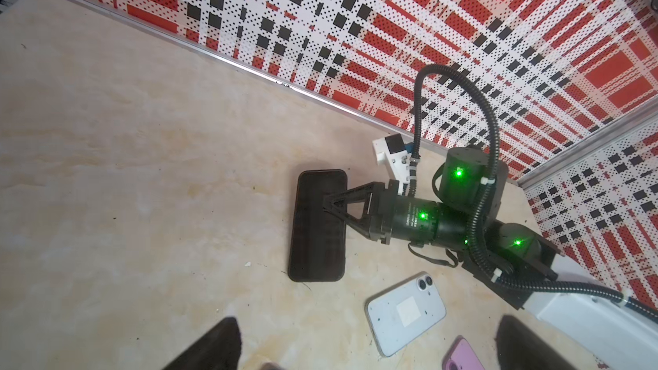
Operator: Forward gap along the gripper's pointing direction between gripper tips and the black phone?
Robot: 24 cm
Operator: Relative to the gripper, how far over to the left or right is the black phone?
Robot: 7 cm left
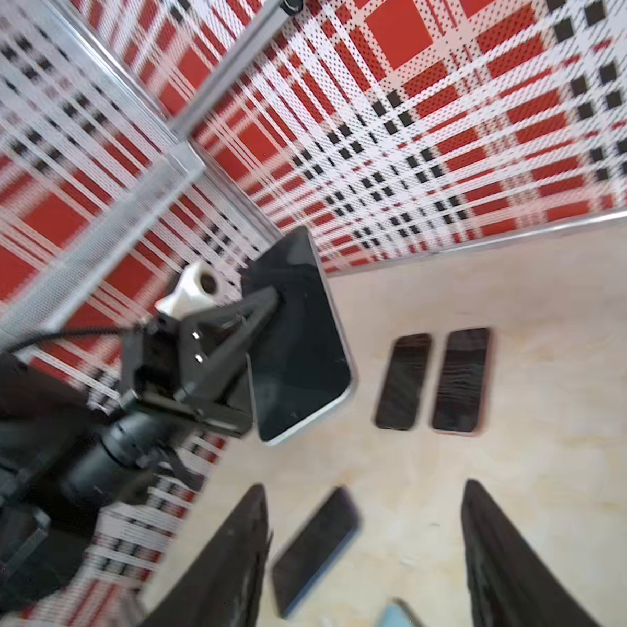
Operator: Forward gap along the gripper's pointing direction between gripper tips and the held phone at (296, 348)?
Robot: 13 cm
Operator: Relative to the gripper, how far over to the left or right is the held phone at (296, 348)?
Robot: 4 cm left
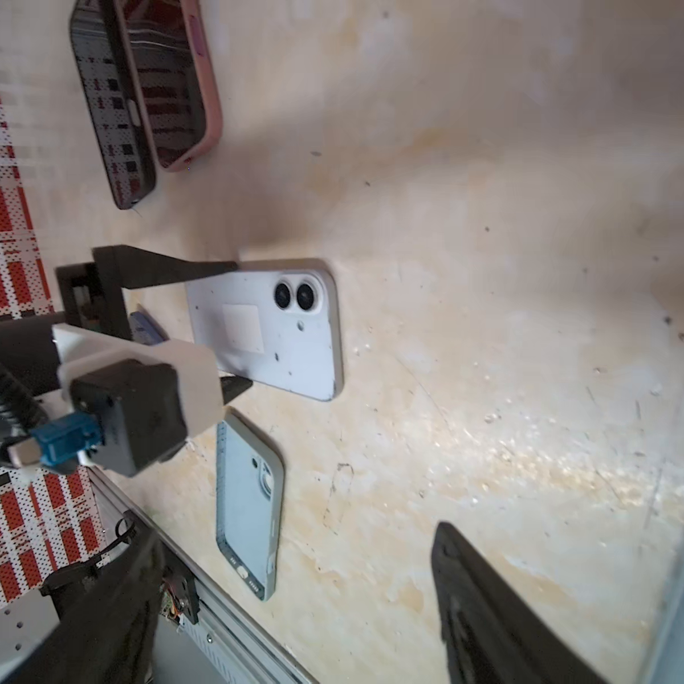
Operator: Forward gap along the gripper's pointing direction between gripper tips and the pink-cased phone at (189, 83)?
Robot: 21 cm
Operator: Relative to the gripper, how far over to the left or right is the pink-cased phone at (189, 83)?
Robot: 6 cm left
